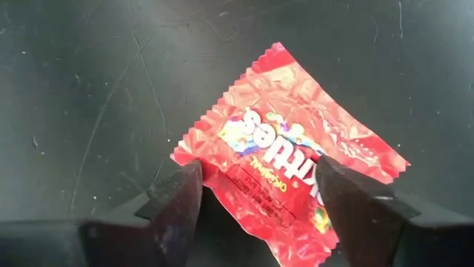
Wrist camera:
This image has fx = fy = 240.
* **lateral move to align with the packet @ (285, 163):** Right 1 centimeter
